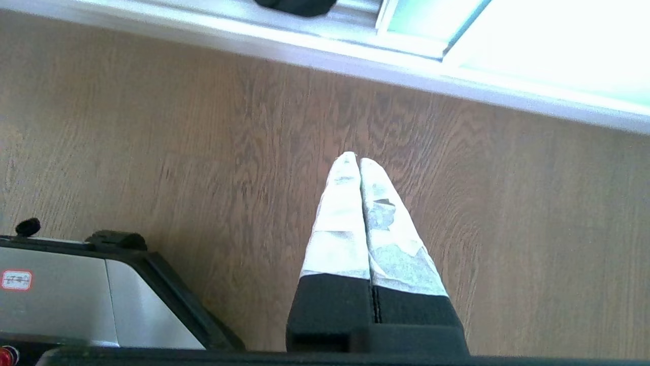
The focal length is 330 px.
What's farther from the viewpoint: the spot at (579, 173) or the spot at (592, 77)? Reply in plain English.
The more distant is the spot at (579, 173).
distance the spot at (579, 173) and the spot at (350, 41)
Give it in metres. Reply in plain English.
Best guess: 0.567 m.
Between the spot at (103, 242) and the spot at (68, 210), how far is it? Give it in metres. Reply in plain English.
0.182 m
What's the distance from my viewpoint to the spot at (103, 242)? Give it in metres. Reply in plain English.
0.516 m, roughly.
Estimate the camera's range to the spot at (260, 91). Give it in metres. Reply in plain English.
About 0.662 m from the camera.
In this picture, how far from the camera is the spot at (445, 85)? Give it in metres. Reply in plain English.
Approximately 0.661 m.
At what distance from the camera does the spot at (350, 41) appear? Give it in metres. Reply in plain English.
0.606 m from the camera.
